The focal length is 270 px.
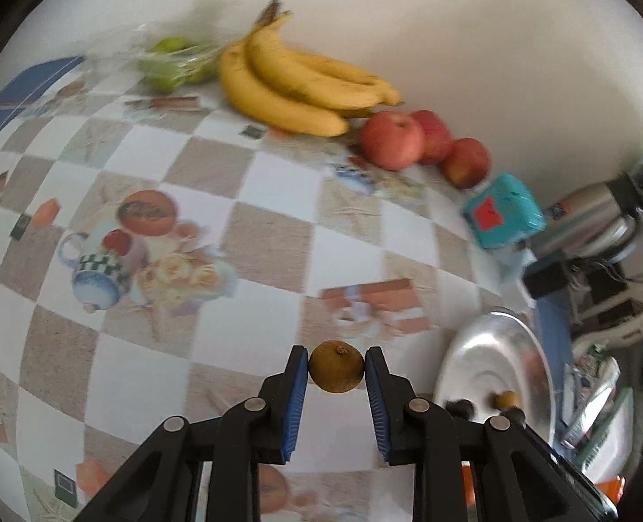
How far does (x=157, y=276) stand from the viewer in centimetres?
15.7

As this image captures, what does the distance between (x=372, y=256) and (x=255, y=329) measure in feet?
0.387

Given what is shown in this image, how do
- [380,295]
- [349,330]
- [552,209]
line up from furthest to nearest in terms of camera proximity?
[552,209], [380,295], [349,330]

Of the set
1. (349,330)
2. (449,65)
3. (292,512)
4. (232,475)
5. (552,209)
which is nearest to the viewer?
(232,475)

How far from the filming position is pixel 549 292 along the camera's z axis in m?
0.251

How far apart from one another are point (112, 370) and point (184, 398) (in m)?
0.051

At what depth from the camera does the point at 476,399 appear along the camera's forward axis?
0.684 ft

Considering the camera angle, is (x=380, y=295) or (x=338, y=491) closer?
(x=338, y=491)

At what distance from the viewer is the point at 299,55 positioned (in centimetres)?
24.0

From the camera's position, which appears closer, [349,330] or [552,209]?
[349,330]

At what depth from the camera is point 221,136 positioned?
8.95 inches

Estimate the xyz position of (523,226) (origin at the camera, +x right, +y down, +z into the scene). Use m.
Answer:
(0.246, -0.048, 0.262)

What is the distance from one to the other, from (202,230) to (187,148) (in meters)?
0.090

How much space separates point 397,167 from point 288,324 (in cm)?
21.3

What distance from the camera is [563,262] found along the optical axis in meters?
0.229

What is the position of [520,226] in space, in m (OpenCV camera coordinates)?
(0.242, -0.047, 0.266)

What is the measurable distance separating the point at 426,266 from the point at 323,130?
175 mm

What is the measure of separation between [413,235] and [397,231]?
20mm

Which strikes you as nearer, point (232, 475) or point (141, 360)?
point (232, 475)

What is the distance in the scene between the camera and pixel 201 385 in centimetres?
13.9

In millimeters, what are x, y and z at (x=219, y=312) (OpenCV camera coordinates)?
(-66, 32, 164)

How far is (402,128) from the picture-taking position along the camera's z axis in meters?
0.260

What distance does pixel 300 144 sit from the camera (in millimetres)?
262
